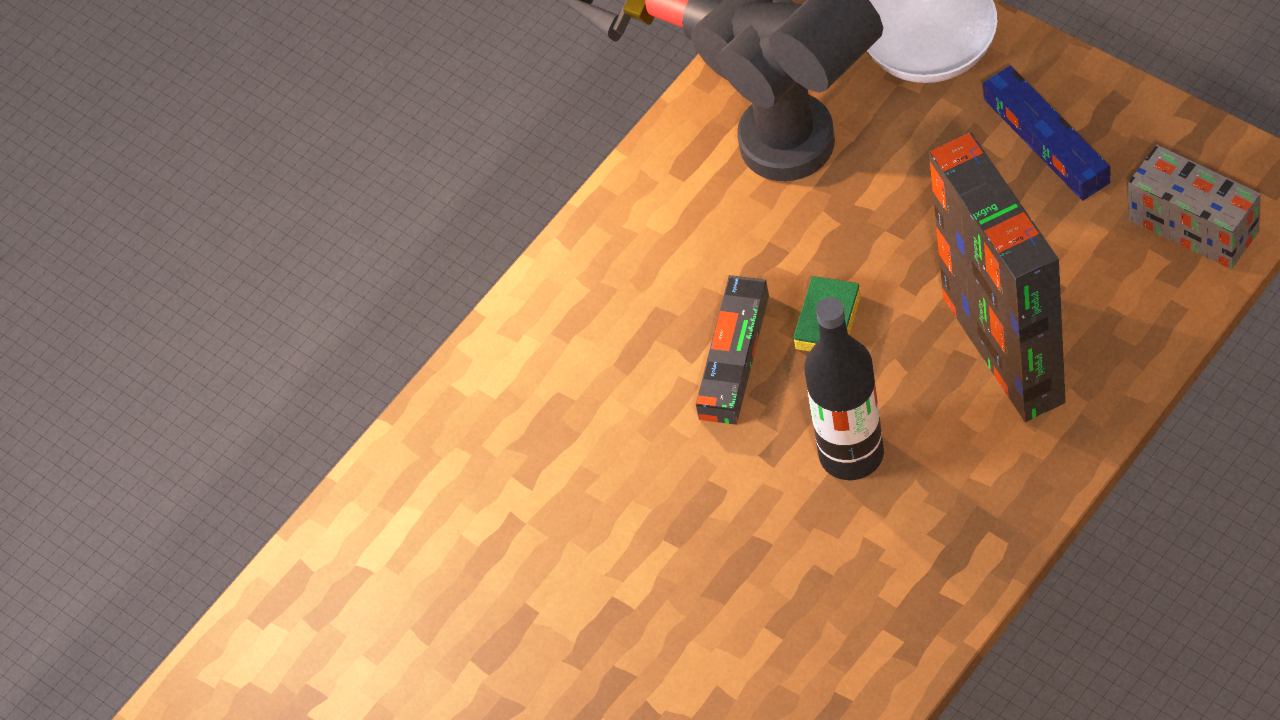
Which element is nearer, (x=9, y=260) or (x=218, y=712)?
(x=218, y=712)

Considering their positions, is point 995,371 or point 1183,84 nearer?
point 995,371

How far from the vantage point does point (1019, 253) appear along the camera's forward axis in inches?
146.21

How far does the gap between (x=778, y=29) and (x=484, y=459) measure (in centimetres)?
61.1

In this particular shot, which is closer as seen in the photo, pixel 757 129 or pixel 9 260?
pixel 757 129

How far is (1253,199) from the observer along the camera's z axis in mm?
3974

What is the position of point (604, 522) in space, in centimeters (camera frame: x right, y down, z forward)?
(-4.1, 18.8, 394.4)

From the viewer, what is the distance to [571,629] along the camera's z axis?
3.874 m

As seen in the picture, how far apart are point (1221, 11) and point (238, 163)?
4.897 feet

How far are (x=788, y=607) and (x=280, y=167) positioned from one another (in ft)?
5.220

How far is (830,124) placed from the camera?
4168mm

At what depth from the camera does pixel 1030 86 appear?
4157 millimetres

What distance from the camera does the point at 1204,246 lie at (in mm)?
4017

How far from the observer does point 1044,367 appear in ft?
12.688

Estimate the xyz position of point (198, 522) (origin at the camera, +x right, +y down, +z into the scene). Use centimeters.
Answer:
(-62.5, 23.0, 483.4)

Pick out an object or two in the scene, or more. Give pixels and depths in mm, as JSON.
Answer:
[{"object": "box", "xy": [999, 276], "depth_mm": 3756}]

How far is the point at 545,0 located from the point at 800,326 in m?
1.387

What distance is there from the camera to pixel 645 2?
13.756ft
